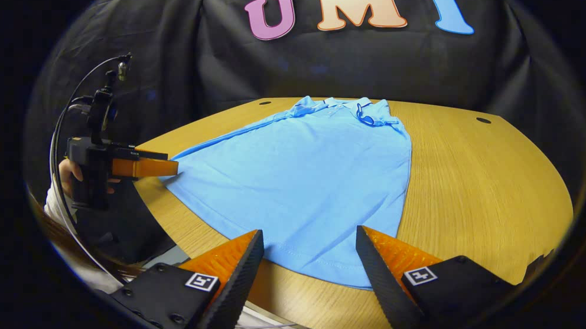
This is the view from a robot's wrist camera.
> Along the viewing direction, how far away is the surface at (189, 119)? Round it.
Maybe 95 centimeters.
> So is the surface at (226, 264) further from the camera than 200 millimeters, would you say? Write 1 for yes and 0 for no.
0
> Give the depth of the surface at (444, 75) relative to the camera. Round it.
The camera is 45 centimeters from the surface at (444, 75).
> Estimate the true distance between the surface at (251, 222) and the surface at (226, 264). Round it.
They're about 9 centimeters apart.
